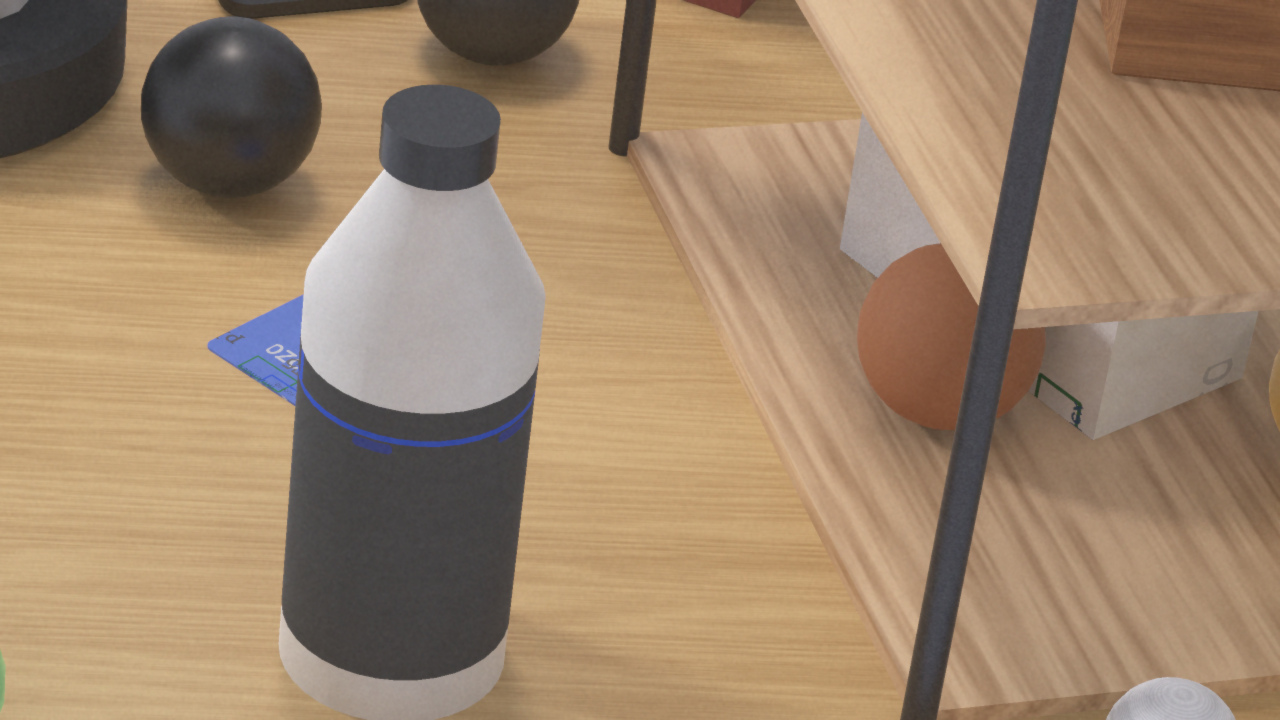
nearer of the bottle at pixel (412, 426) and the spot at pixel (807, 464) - The bottle at pixel (412, 426)
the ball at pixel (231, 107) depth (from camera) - 124.2 centimetres
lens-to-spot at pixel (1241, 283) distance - 104.2 centimetres
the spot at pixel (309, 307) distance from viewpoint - 102.4 centimetres
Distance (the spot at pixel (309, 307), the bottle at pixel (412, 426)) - 4.1 centimetres
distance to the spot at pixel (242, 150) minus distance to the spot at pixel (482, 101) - 23.5 centimetres
